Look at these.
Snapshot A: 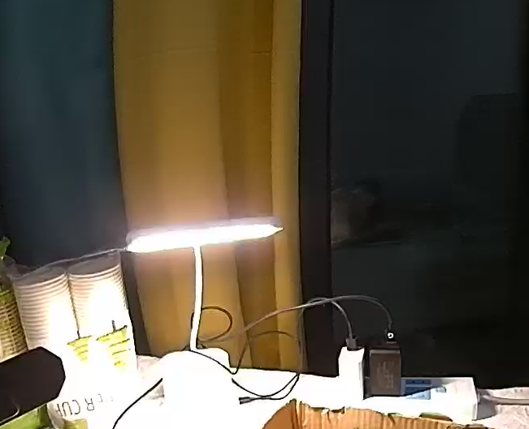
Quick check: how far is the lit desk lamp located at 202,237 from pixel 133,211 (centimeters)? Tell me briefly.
About 33.0 cm, straight-line.
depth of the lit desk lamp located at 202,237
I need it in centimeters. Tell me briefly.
It's 49.6 cm away.
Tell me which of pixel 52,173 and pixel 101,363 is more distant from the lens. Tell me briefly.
Pixel 52,173.
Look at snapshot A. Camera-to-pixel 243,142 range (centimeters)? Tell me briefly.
80.2 cm from the camera.
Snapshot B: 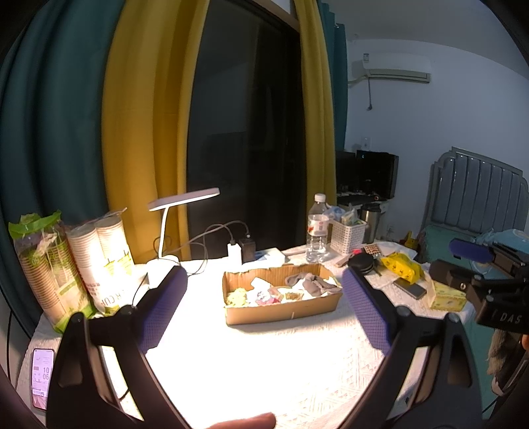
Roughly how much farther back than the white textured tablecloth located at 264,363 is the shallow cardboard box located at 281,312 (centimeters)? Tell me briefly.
Close to 9.2 cm.
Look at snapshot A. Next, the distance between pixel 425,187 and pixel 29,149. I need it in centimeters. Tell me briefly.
They're about 76.9 cm apart.
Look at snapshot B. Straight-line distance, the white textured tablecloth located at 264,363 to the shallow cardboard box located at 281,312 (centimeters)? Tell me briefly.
Just about 11.8 cm.
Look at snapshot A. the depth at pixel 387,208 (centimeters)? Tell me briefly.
Its depth is about 100.7 cm.
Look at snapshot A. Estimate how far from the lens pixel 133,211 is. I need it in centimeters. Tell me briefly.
Somewhere near 78.9 cm.
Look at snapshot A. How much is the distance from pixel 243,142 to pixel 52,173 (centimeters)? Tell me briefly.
About 32.7 cm apart.
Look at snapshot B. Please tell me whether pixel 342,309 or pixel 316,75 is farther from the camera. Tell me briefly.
Pixel 316,75, by depth.
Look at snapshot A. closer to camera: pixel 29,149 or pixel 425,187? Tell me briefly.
Pixel 29,149 is nearer the lens.
